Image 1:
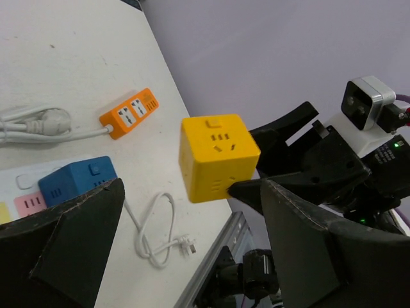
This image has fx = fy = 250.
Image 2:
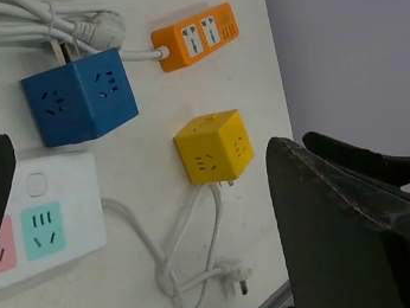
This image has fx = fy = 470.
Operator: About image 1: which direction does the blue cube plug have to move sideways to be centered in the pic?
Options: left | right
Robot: right
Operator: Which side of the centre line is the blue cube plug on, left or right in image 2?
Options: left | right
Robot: left
